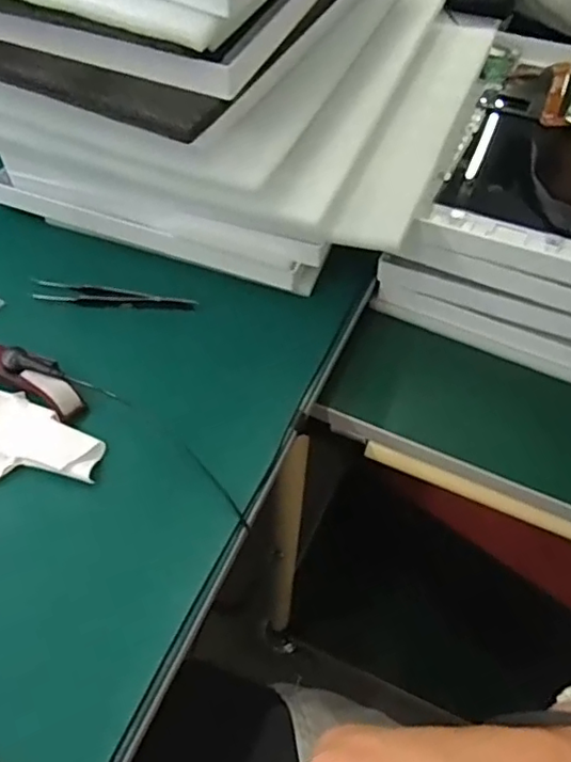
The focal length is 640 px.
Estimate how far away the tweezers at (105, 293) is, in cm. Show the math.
Edges: (37, 287), (198, 303)
Physical size across the view ≈ 11.6 cm
Apparent size = √((198 - 37)² + (303 - 287)²) = 162 px
Depth = focal length · physical size / apparent size = 640 · 11.6 / 162 = 45.8 cm
